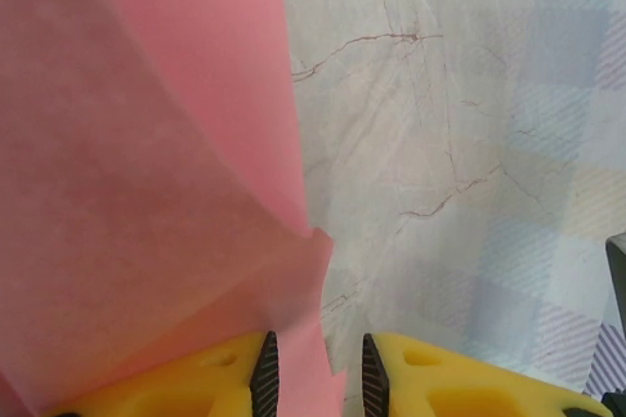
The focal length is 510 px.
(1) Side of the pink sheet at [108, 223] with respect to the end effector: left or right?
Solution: left
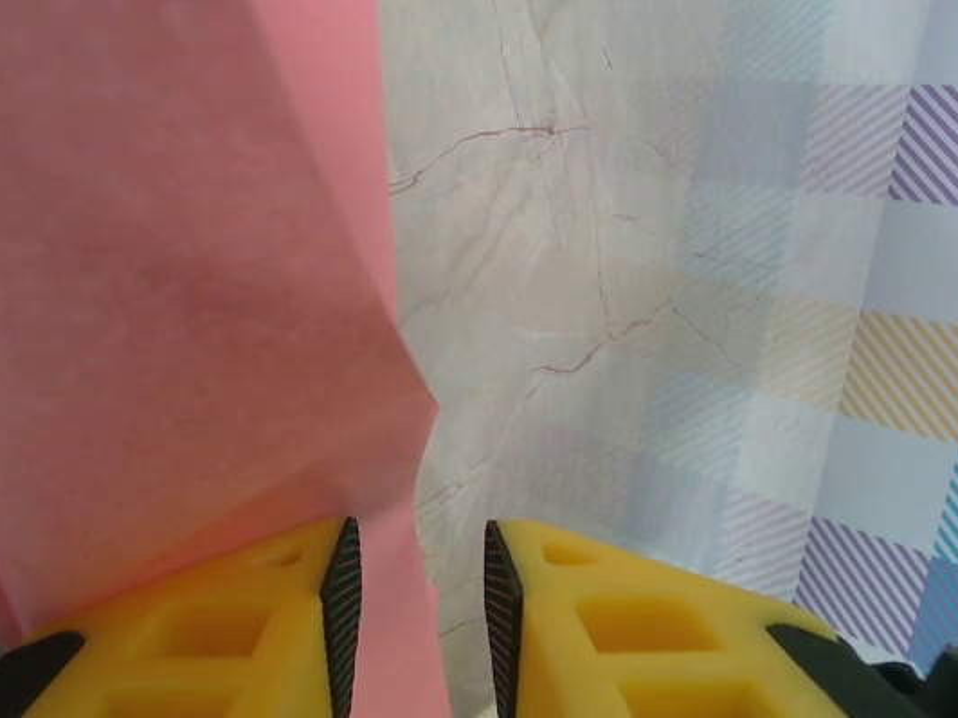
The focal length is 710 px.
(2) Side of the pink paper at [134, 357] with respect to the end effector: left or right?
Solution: left
